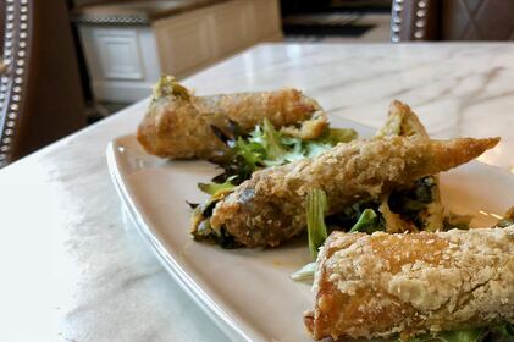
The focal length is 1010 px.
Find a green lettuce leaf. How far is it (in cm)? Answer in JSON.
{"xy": [316, 219], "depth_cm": 33.2}
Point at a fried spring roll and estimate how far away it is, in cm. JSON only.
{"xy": [451, 279], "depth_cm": 28.2}
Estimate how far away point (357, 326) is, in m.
0.28
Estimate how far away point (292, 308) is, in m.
0.30
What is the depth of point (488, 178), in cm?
36.6
